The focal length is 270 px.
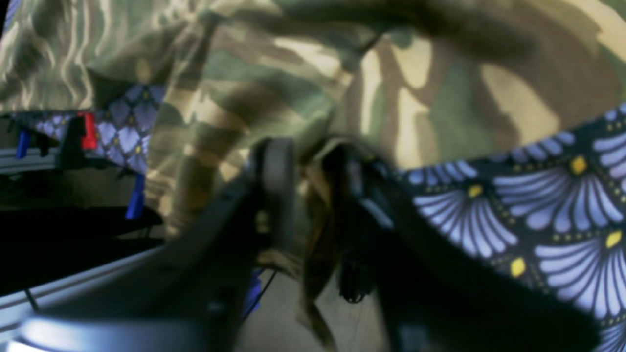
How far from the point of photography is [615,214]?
71mm

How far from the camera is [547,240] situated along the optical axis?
0.257 feet

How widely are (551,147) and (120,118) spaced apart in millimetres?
245

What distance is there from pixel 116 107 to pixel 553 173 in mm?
250

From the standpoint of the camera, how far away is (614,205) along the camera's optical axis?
0.232 ft

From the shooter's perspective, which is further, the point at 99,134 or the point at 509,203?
the point at 99,134

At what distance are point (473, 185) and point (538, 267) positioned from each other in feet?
0.099

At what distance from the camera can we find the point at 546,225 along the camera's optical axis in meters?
0.078

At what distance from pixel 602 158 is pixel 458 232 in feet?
0.137

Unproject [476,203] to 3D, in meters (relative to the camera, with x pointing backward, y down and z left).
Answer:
(-0.086, 0.009, -0.052)

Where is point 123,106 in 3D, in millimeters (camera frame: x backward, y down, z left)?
(-191, -50, 137)

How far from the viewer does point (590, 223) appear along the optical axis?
7.4 cm

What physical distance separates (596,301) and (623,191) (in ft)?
0.107

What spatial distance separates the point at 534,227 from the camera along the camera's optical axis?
7.9 centimetres

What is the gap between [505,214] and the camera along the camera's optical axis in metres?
0.083

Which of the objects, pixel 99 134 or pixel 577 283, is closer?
pixel 577 283

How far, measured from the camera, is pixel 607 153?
70 millimetres

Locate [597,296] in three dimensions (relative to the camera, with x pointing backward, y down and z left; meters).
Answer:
(-0.075, 0.035, -0.082)

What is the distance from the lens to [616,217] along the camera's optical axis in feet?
0.233

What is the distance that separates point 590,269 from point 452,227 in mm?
37

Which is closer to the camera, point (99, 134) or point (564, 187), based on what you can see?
point (564, 187)
